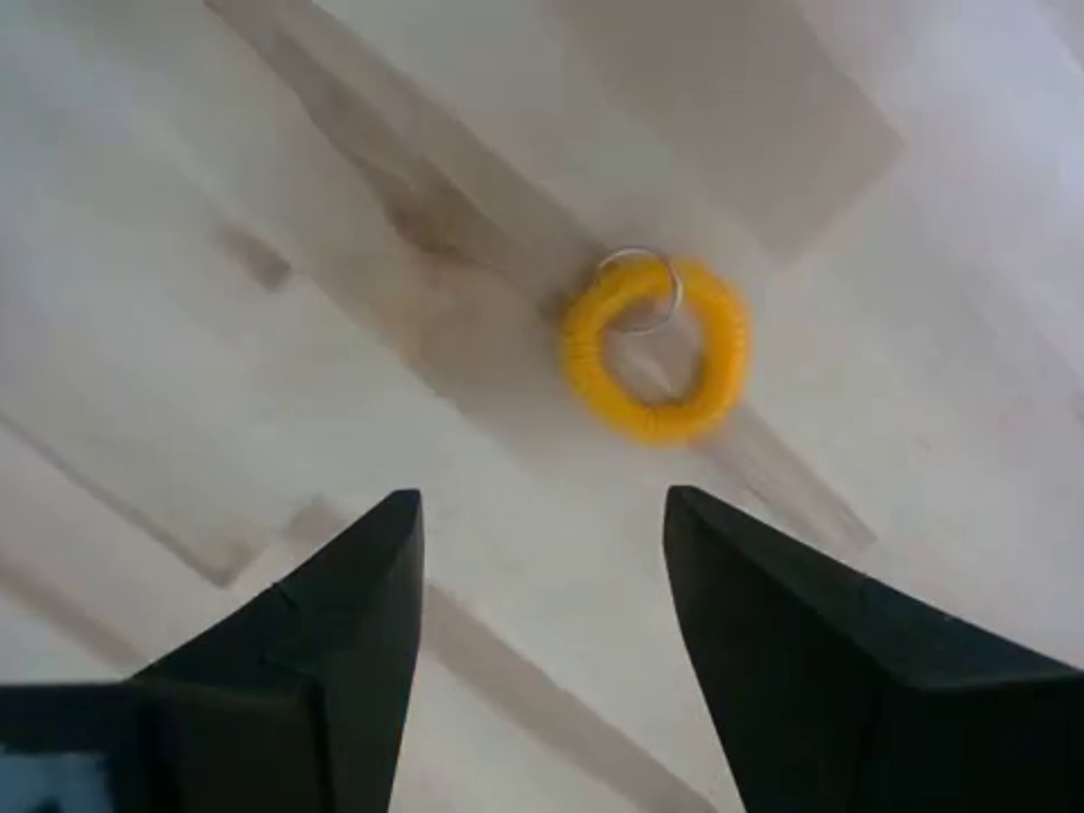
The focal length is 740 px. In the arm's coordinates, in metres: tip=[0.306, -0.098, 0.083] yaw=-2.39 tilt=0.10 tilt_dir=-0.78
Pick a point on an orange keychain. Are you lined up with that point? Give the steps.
Orange keychain: at (656, 344)
Spot straight below the gripper: (529, 381)
Offset right in the image: about 0.034 m
Offset up in the image: about 0.010 m
Image right, in the arm's axes = (cos(yaw), sin(yaw)) = (cos(-2.39), sin(-2.39)) = (-0.731, -0.683)
Image up, in the arm's axes = (-sin(yaw), cos(yaw)) = (0.683, -0.731)
Move = offset right * image right + offset up * image up = 0.034 * (-0.731, -0.683) + 0.010 * (0.683, -0.731) = (-0.018, -0.031) m
New position = tip + move = (0.306, -0.098) + (-0.018, -0.031) = (0.288, -0.129) m
Distance to move = sqrt((-0.018)^2 + (-0.031)^2) = 0.036 m
Lined up (within 0.02 m)? 0.036 >= 0.02, so no
